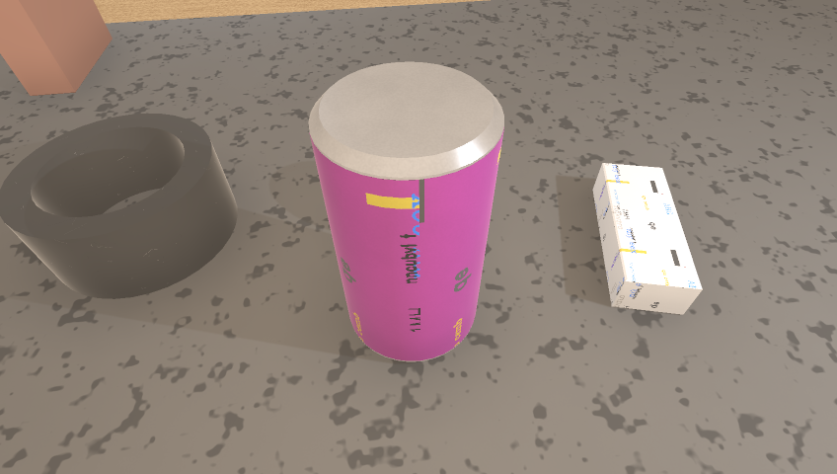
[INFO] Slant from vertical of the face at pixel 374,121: 90 deg
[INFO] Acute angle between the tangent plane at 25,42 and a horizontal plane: 90 deg
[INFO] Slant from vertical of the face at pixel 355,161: 45 deg
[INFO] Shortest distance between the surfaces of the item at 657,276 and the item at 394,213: 0.072 m
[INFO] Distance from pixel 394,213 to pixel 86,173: 0.234 m
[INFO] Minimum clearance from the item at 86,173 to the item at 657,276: 0.221 m
